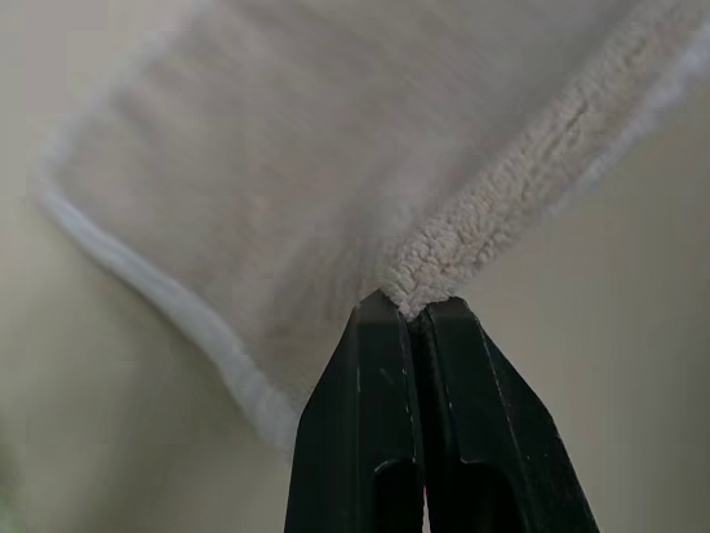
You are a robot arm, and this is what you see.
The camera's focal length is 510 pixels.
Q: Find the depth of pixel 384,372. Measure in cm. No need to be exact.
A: 7
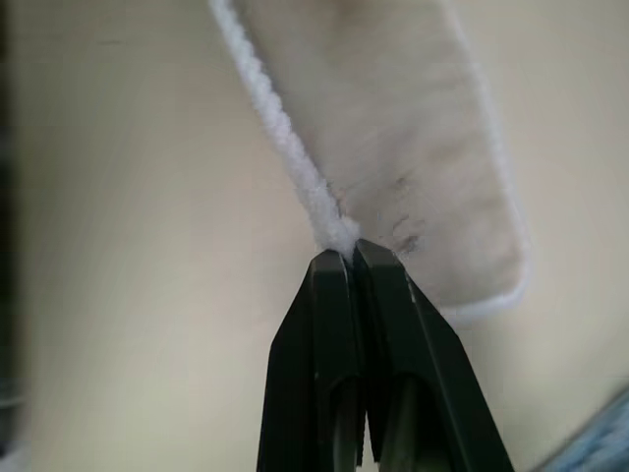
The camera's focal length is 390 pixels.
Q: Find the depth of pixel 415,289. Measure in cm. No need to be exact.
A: 7
